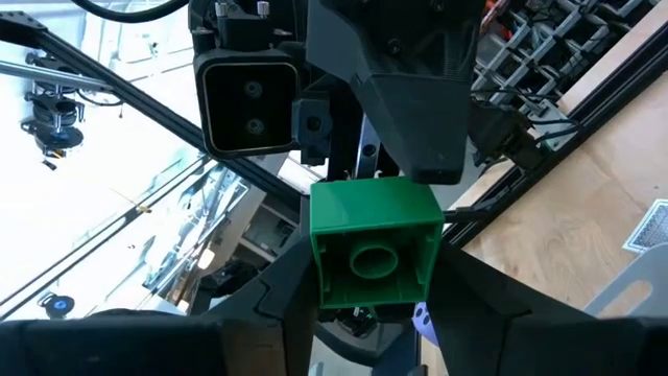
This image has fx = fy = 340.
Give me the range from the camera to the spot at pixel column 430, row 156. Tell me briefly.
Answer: Close to 7.5 centimeters.
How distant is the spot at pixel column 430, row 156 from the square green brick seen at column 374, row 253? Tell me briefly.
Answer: 3.2 centimeters
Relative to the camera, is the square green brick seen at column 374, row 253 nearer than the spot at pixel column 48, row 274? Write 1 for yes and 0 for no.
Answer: 1
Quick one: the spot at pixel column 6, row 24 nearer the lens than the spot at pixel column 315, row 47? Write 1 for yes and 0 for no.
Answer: 0
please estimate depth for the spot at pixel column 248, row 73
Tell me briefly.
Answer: 15.6 centimeters or so.
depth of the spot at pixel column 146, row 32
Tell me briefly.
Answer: Roughly 292.8 centimeters.
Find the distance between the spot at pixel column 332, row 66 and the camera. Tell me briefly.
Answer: Roughly 11.8 centimeters.
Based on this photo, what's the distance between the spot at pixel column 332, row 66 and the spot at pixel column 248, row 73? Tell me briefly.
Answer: About 5.6 centimeters apart.
